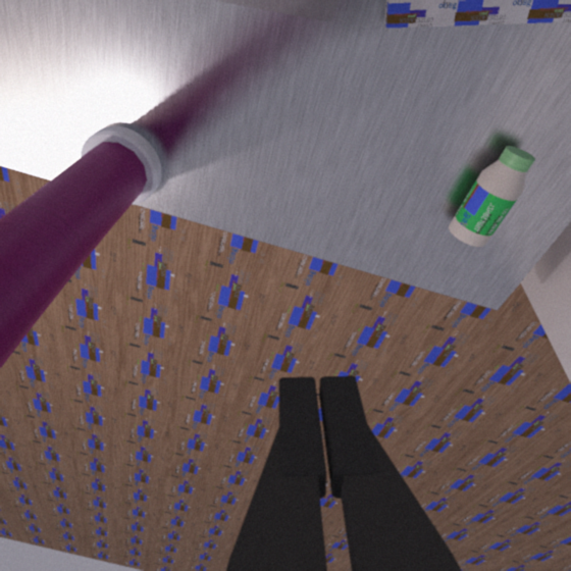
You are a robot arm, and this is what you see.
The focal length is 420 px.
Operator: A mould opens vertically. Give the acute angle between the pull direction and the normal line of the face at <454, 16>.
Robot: approx. 0°
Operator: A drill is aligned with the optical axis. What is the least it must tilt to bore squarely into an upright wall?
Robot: approx. 51°
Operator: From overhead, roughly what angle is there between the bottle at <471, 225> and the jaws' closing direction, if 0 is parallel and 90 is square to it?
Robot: approx. 74°
